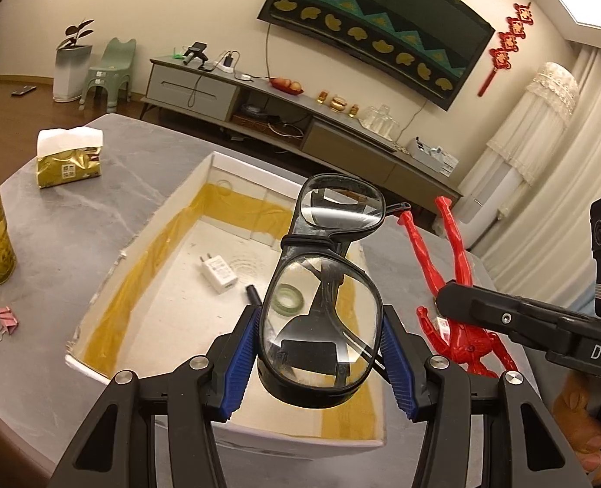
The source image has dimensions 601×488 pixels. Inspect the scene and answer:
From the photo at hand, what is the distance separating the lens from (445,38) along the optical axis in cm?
115.5

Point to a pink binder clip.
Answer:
(5, 321)

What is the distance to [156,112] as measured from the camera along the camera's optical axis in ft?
5.239

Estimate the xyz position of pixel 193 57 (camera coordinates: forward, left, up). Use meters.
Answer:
(1.265, 0.690, 1.150)

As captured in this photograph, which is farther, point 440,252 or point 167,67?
point 167,67

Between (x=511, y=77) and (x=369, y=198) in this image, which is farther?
(x=511, y=77)

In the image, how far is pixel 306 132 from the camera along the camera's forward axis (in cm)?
147.9

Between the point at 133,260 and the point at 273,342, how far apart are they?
0.166m

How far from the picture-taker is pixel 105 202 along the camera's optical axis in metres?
0.344

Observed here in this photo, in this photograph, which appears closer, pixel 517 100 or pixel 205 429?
pixel 205 429

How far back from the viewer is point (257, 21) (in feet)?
4.180

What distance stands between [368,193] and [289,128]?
163.8 cm

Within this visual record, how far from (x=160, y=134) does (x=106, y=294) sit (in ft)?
1.764

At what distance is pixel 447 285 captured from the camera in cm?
12.1

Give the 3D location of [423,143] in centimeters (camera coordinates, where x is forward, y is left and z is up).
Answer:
(177.2, -92.3, 76.7)

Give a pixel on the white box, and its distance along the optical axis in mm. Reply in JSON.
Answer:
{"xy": [145, 251], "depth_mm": 219}

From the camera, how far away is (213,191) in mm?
369

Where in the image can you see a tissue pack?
(69,156)

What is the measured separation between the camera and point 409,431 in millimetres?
270

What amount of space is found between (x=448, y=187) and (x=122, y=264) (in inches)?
74.47
